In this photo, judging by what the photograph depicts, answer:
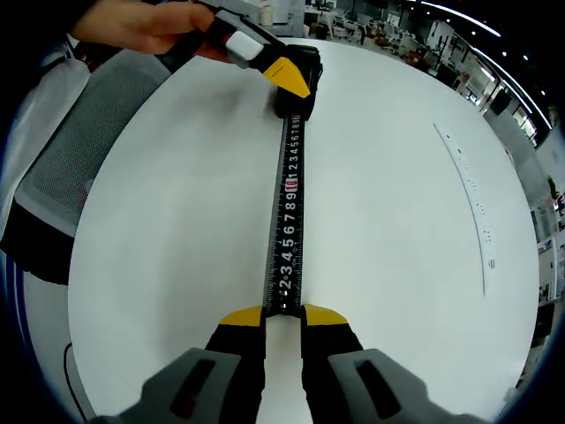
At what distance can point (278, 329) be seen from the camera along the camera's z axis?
0.121 meters

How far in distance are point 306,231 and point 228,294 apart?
8.0 centimetres

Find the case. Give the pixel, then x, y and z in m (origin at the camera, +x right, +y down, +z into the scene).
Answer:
(301, 107), at (0.017, -0.123, 0.181)

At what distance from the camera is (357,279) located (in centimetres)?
13.7

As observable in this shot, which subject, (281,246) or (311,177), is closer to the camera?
(281,246)

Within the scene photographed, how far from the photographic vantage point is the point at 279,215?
5.44 inches

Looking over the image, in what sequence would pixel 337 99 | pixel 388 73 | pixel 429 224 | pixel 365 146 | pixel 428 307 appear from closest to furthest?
pixel 428 307, pixel 429 224, pixel 365 146, pixel 337 99, pixel 388 73

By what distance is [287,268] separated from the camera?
0.395 feet

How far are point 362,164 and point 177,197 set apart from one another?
0.192m

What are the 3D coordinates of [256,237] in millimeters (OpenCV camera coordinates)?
(-24, 15, 148)

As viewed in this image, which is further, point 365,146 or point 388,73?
point 388,73

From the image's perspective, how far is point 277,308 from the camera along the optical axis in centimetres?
10.9

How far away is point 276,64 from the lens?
12.8 centimetres

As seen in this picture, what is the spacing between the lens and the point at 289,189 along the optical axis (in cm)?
15.1

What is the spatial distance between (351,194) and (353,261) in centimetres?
6.2

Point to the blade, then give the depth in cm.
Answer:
(290, 221), 13.5 cm

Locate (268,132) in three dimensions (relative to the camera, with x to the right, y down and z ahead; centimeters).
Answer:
(-1.9, -9.5, 19.3)

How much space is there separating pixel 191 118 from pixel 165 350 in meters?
0.272

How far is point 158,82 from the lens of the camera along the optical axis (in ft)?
0.912
